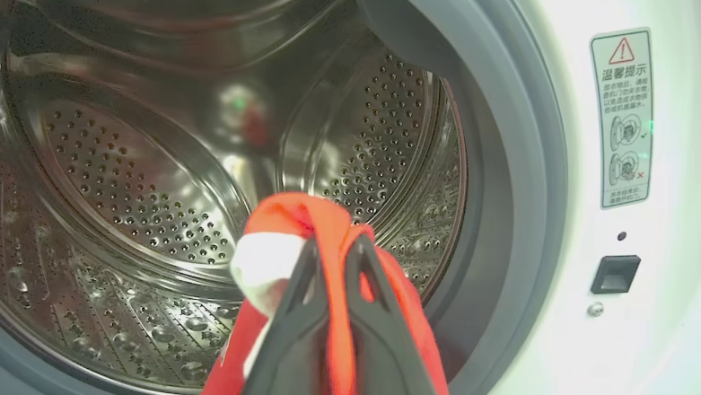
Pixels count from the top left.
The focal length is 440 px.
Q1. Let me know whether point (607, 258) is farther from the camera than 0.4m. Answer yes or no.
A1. no

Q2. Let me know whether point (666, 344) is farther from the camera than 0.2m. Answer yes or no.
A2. yes

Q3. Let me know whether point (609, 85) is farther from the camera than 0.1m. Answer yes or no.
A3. yes

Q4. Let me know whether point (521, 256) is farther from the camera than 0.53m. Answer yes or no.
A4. no

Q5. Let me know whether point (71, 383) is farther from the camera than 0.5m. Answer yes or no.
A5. no

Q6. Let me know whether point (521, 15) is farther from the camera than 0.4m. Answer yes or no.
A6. no

